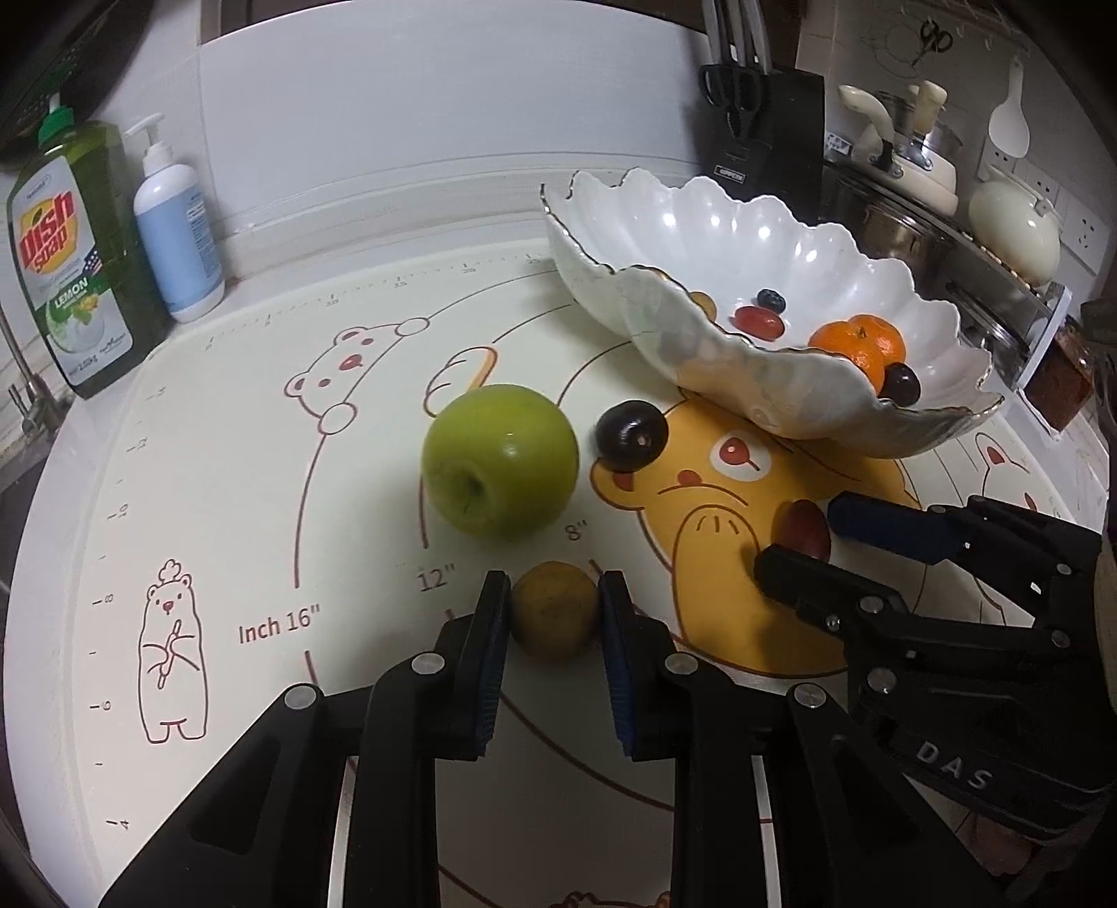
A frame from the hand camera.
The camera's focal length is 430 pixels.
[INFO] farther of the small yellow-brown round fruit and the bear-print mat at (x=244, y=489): bear-print mat
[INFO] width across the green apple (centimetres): 4.7
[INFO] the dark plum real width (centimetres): 2.8
